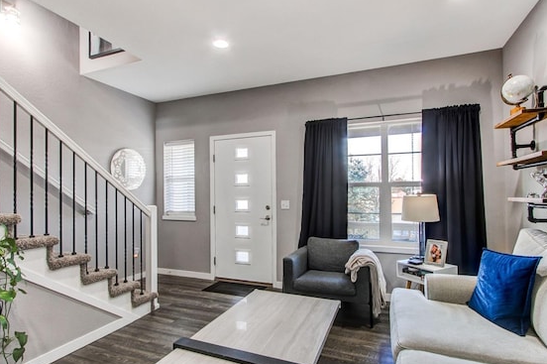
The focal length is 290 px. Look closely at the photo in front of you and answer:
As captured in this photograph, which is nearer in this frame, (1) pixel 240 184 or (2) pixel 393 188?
(2) pixel 393 188

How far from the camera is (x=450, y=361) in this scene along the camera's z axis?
1.36 metres

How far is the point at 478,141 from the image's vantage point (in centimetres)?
294

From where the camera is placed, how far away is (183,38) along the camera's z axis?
2738 millimetres

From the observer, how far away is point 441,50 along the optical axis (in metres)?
2.99

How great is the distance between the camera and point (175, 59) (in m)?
3.16

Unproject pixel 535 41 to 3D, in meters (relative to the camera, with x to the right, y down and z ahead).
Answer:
(2.09, -1.12, 2.32)

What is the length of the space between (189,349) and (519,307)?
1.87m

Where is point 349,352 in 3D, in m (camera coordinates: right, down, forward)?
(0.61, 1.38, 2.28)

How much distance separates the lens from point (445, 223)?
118 inches

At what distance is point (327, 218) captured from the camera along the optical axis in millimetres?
3467

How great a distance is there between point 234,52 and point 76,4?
52.5 inches

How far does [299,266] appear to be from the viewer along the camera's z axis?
3.06 meters

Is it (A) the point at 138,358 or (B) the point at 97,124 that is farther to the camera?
(B) the point at 97,124

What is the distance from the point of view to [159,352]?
2.30 m

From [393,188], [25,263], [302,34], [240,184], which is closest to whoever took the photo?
[25,263]

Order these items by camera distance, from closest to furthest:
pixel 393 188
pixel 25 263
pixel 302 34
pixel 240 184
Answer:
pixel 25 263 → pixel 302 34 → pixel 393 188 → pixel 240 184

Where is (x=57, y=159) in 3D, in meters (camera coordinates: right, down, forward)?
(-2.43, -0.25, 3.27)

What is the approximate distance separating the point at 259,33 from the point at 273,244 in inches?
99.4

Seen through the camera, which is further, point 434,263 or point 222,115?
point 222,115

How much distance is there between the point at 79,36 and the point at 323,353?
171 inches

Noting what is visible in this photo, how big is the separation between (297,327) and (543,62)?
105 inches

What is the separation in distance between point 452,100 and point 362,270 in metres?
2.07
